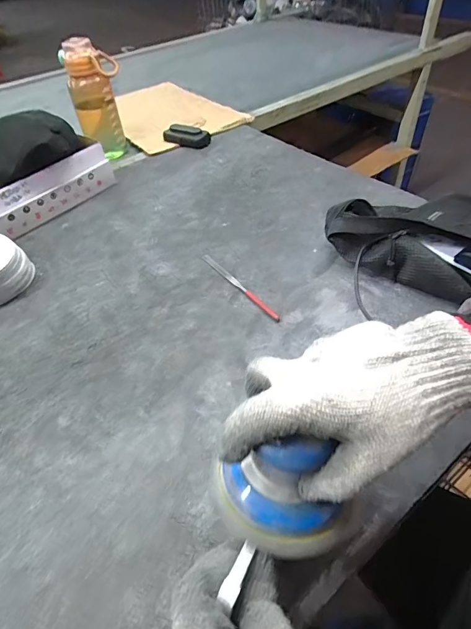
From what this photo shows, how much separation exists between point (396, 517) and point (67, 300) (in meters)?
0.483

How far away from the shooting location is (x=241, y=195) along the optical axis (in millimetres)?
738

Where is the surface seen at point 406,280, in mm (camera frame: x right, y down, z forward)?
(235, -46, 533)

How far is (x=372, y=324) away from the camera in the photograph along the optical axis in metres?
0.293

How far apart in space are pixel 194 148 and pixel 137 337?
1.817 ft

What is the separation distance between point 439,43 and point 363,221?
124.1 cm

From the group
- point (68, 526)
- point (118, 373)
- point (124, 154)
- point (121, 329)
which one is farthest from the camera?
point (124, 154)

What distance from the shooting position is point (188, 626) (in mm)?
228

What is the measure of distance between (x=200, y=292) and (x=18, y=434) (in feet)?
0.919

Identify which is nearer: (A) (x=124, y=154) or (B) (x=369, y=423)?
(B) (x=369, y=423)

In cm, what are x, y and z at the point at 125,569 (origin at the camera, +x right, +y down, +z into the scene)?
(-9.1, 21.1, 32.3)

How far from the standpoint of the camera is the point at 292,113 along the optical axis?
1.054m

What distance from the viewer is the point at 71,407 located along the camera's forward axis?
436 millimetres

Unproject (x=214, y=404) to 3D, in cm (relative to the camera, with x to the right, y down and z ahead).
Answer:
(-2.3, 9.9, 42.8)

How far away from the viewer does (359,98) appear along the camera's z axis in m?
1.576

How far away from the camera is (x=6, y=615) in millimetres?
306

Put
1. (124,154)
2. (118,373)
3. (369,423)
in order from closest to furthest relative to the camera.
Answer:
(369,423) → (118,373) → (124,154)

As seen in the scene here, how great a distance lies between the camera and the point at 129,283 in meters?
0.577

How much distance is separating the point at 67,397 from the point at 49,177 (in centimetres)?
43.1

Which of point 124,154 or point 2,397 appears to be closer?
point 2,397

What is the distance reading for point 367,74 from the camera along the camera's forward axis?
1215 mm

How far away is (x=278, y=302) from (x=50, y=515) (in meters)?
0.350

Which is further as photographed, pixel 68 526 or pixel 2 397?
pixel 2 397
